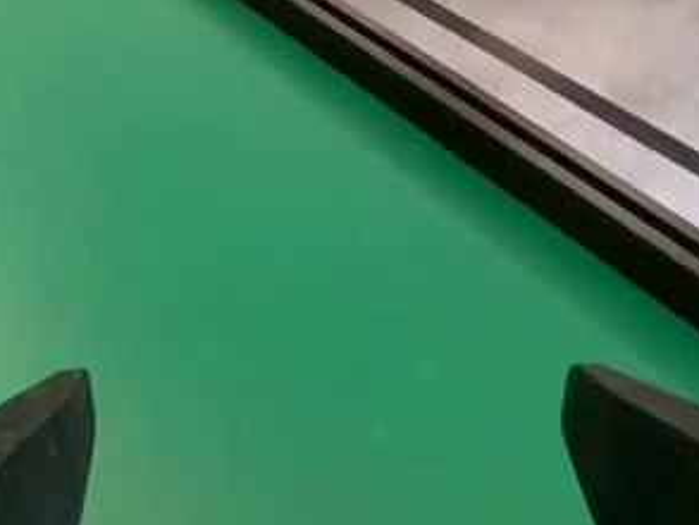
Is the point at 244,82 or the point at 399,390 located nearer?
the point at 399,390

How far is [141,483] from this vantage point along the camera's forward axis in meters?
0.208

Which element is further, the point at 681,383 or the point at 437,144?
the point at 437,144

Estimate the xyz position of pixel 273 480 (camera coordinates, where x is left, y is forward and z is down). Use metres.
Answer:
(0.022, 0.214, 0.061)

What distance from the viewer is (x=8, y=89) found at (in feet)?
1.036

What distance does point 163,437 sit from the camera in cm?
21.8

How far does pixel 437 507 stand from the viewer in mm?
215

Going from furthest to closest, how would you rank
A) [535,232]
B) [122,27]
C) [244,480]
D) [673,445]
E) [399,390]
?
[122,27] → [535,232] → [399,390] → [244,480] → [673,445]

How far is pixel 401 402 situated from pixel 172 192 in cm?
11.7

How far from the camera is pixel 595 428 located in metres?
0.104

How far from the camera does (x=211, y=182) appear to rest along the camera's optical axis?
0.951ft

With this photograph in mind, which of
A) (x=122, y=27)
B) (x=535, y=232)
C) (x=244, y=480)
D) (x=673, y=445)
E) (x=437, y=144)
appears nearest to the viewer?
(x=673, y=445)

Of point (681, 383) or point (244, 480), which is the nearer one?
point (244, 480)

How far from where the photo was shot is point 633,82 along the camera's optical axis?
1.803m

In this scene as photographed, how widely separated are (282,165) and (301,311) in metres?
0.071

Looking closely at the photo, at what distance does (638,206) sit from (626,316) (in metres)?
0.040

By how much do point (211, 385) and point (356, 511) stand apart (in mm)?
57

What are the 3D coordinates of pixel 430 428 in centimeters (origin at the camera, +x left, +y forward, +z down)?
(-2.3, 23.1, 4.8)

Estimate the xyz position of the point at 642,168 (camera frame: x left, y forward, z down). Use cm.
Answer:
(-57.0, 161.0, -18.5)

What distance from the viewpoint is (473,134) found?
30.3cm

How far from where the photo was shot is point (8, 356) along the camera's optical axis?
22.9cm

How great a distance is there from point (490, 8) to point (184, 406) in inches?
74.85

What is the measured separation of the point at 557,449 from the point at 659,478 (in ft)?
0.478
